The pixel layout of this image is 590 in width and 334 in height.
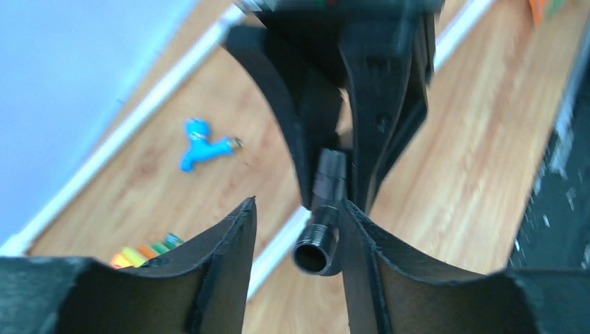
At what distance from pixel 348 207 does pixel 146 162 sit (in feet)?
1.67

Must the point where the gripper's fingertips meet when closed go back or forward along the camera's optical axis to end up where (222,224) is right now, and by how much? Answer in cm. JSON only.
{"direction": "back", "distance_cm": 4.1}

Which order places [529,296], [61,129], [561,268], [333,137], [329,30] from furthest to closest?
1. [61,129]
2. [561,268]
3. [333,137]
4. [329,30]
5. [529,296]

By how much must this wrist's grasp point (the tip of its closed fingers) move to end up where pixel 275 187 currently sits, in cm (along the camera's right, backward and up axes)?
(-3.7, -30.7, -0.9)

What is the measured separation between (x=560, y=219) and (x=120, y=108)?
0.75 metres

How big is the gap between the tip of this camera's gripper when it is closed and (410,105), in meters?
0.08

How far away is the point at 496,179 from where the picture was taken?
1.242ft

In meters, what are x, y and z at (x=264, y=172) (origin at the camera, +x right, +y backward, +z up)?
(-0.057, -0.471, -0.005)

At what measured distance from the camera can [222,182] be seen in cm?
48.5

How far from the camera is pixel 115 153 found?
569 millimetres

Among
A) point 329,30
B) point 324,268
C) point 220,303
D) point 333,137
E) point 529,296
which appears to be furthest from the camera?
point 333,137

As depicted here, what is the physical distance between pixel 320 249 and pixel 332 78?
0.09 metres

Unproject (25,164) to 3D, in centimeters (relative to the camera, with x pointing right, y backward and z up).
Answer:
(-49.6, -53.5, 1.0)

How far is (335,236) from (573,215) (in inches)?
13.77

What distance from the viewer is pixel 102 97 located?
0.61 meters

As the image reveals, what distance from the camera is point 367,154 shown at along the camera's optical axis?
0.15 m

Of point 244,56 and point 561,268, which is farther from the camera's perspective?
point 561,268

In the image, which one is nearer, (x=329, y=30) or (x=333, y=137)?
(x=329, y=30)

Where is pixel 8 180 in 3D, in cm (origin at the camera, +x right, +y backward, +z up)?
(-51.2, -52.1, -1.9)

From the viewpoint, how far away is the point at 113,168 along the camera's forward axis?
1.835 ft

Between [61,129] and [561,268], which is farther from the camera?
[61,129]

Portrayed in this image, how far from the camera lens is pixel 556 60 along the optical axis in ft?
1.35

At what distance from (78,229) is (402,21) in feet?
2.06

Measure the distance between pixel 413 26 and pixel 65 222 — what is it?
2.174 feet

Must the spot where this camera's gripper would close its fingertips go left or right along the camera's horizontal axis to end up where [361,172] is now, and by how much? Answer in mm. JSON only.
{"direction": "right", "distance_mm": 32}

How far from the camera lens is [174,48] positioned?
63.8 cm

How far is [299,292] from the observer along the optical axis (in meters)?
0.39
